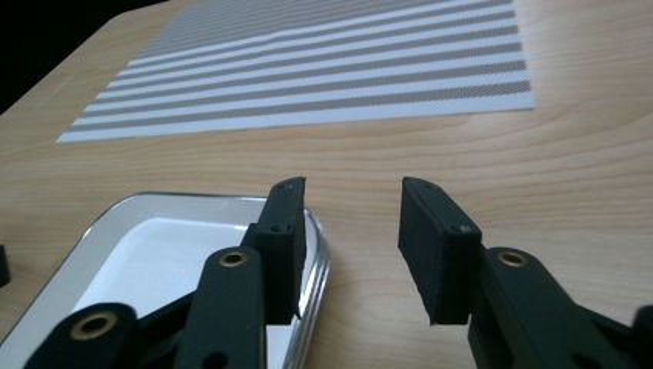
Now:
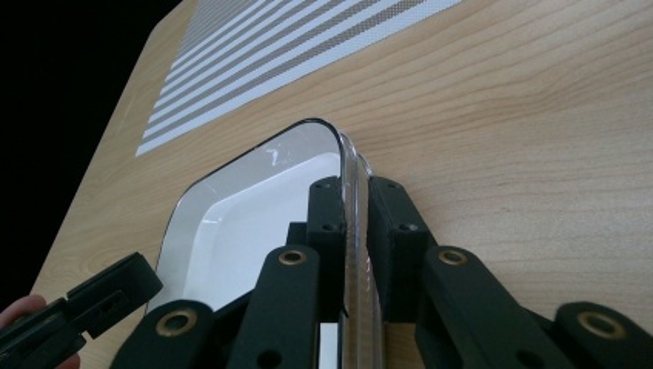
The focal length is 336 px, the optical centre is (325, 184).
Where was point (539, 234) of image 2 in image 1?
hidden
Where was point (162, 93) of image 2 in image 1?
[110, 86]
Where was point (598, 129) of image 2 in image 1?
hidden
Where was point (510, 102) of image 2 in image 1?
hidden
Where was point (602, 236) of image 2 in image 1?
hidden
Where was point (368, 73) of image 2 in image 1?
[334, 145]
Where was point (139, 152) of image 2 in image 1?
[62, 139]
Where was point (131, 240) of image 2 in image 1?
[26, 234]
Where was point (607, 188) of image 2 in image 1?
hidden
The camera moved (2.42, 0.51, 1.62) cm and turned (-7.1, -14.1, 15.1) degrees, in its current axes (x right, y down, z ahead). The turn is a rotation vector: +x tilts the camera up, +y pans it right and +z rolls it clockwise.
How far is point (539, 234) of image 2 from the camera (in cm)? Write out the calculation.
Match in image 1: hidden, so can't triangulate
Depth by eye ≈ 11.3 cm
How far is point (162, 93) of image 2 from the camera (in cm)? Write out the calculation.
Match in image 1: (110, 86)
Lens distortion: small
With the camera's turn undone = (110, 86) rotated by (7.1, 14.1, -15.1) degrees = (186, 99)
Disparity in x = 186 - 162 = 24 px
Pixels from centre = 186 - 325 = -139 px
Depth = (focal length * move right - pixels from centre * move ahead) / disparity = (336 * 2.42 - (-139) * 1.62) / 24 = (813.12 - (-225.18)) / 24 = 1038.3 / 24 = 43.3 cm
